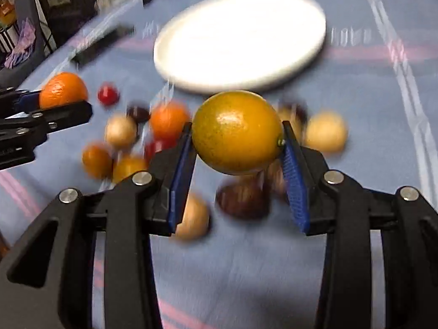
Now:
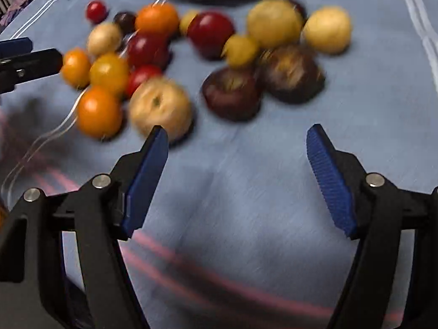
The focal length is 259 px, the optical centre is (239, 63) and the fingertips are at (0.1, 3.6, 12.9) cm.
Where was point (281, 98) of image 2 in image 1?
[285, 203]
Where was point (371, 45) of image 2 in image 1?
[366, 141]
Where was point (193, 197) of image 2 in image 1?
[214, 287]
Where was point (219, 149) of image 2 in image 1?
[233, 246]
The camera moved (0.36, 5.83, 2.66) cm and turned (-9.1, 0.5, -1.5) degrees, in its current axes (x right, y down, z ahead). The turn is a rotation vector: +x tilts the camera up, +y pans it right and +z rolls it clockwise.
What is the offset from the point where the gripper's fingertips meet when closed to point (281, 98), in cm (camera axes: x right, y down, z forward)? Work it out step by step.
Same point in image 1: (285, 203)
Lens distortion: too large to triangulate
Estimated depth: about 17.0 cm
Right of the camera = (x - centre x) * depth / focal length = (281 - 239) * 17.0 / 259 = 2.8 cm
Down from the camera = (y - centre y) * depth / focal length = (98 - 63) * 17.0 / 259 = 2.3 cm
Offset = (right, down, depth) - fingertips = (2.8, 2.3, 17.0) - (0.1, 3.6, 12.9) = (2.7, -1.3, 4.1) cm
If I closed now, would that point be between the fingertips? no
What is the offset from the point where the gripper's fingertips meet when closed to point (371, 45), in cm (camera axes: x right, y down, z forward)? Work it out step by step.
Same point in image 1: (366, 141)
Lens distortion: too large to triangulate
Estimated depth: about 20.2 cm
Right of the camera: about 11.4 cm
Down from the camera: about -1.6 cm
Offset = (right, down, depth) - fingertips = (11.4, -1.6, 20.2) - (0.1, 3.6, 12.9) = (11.3, -5.2, 7.3) cm
If I closed now, would that point be between the fingertips? no
